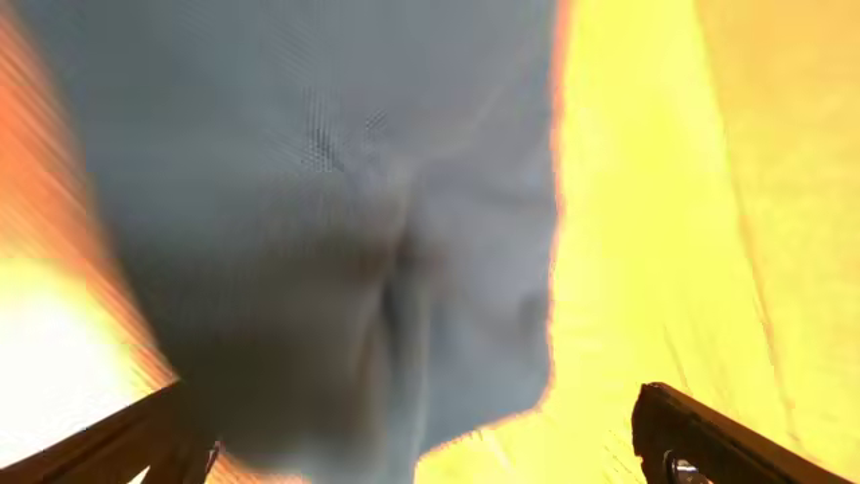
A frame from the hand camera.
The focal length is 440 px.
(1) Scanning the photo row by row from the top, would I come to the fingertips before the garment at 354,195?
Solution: No.
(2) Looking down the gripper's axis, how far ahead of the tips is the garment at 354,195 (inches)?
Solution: 6.7 in.
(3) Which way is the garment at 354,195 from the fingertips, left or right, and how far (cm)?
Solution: 4.5 cm left.
